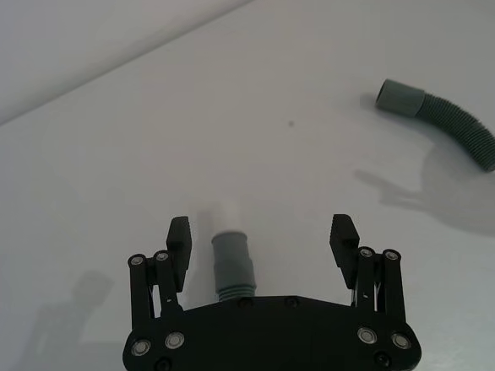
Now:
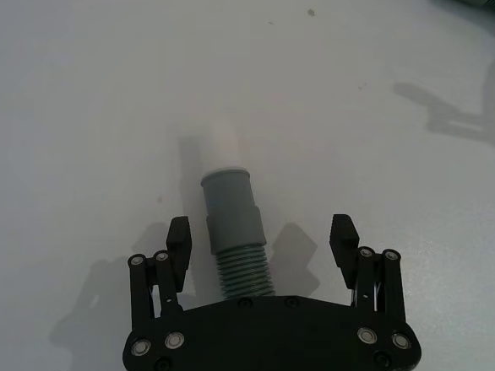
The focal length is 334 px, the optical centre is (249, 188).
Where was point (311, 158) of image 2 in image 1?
[292, 225]
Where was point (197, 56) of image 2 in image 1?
[209, 154]
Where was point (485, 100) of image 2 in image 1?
[423, 182]
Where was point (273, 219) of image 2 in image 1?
[264, 270]
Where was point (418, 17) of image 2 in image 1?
[369, 124]
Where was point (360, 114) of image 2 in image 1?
[328, 193]
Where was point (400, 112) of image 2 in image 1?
[359, 191]
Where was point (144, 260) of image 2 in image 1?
on the gripper
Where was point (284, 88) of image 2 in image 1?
[272, 175]
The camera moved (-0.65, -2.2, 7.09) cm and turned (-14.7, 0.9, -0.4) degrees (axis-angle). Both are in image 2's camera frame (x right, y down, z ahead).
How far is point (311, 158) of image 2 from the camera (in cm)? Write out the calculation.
Match in image 1: (292, 225)
Lens distortion: small
With the camera's turn undone = (292, 225) rotated by (14.7, -0.9, 0.4) degrees = (287, 139)
Parallax in x = 287 - 311 = -24 px
Pixels from centre = 287 - 249 = 38 px
Depth = (focal length * move right - pixels from centre * move ahead) / parallax = (334 * (-0.65) - 38 * 7.09) / (-24) = (-217.1 - 269.42) / (-24) = -486.52 / (-24) = 20.3 cm
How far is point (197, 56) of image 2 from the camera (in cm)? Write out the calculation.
Match in image 1: (209, 154)
Lens distortion: small
With the camera's turn undone = (209, 154) rotated by (14.7, -0.9, 0.4) degrees = (202, 63)
Parallax in y = 63 - 56 = 7 px, too small to triangulate
Depth ~ 22.2 cm
